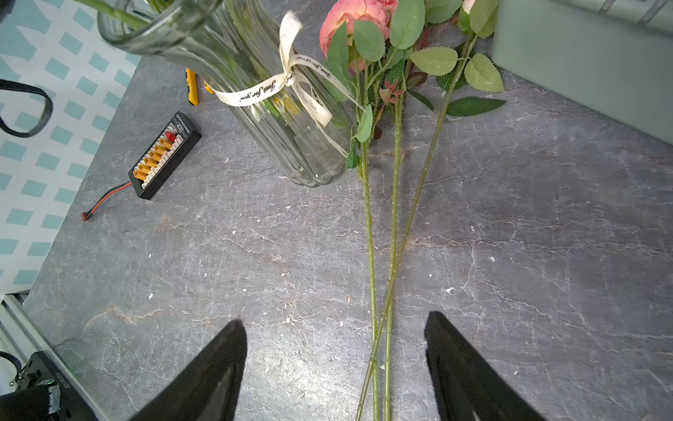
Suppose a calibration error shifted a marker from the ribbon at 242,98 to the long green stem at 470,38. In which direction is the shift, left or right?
right
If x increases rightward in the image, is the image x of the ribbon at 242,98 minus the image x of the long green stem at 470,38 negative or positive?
negative
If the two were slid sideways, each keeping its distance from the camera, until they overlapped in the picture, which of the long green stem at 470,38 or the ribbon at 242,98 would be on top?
the ribbon
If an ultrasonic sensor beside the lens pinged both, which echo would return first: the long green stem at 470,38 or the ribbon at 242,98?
the ribbon
